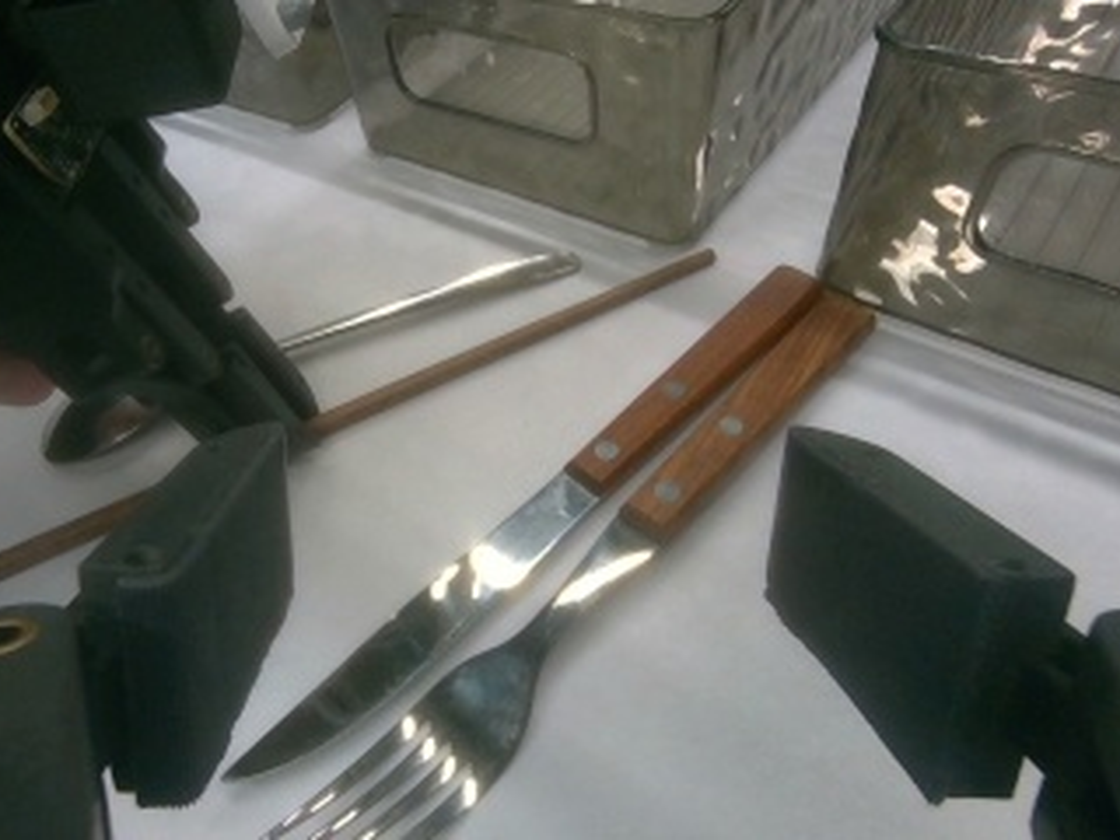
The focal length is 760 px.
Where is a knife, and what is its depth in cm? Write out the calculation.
Pixel: (474, 586)
Endpoints: (272, 767), (811, 278)
Size in the image = √((811 - 272)² + (767 - 278)²) = 728 px
Physical size ≈ 19.3 cm
Distance = focal length × physical size / size in the image = 760 × 19.3 / 728 = 20.1 cm
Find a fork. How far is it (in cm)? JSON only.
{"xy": [439, 761], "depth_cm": 16.3}
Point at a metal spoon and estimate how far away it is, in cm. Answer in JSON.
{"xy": [99, 425], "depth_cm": 24.0}
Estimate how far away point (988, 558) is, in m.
0.067
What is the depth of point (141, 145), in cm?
19.5
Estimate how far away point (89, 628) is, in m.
0.066
